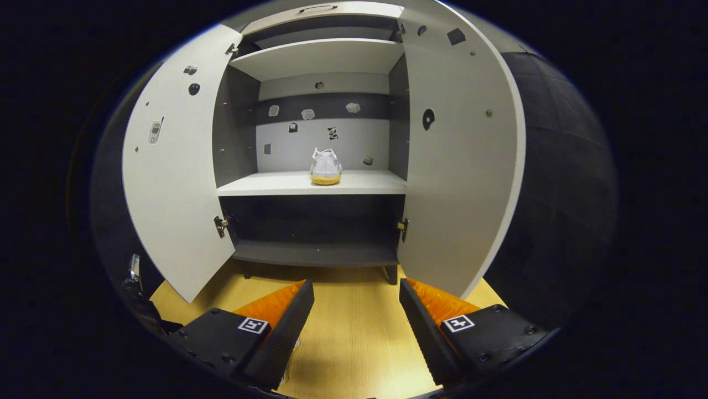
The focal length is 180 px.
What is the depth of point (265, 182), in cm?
41.6
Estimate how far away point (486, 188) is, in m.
0.13
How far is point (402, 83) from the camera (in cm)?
33.9
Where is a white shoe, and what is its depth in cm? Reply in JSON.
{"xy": [325, 169], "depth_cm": 34.4}
